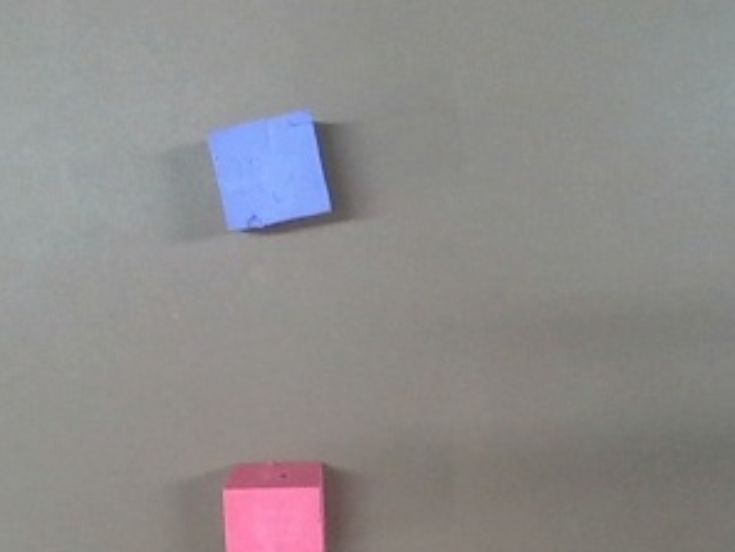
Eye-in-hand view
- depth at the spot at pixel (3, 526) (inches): 24.7
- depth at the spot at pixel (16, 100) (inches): 24.2
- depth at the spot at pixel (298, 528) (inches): 22.7
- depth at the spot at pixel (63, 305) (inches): 24.5
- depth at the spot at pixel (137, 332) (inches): 24.6
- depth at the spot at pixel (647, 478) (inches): 25.2
